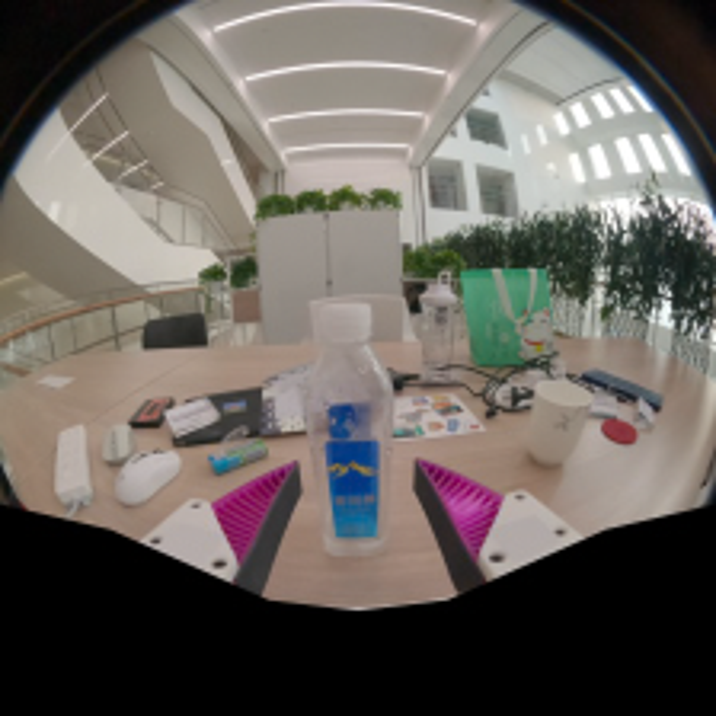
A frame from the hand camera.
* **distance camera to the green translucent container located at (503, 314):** 635 millimeters.
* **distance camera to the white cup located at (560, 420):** 257 millimeters.
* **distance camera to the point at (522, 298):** 610 millimeters.
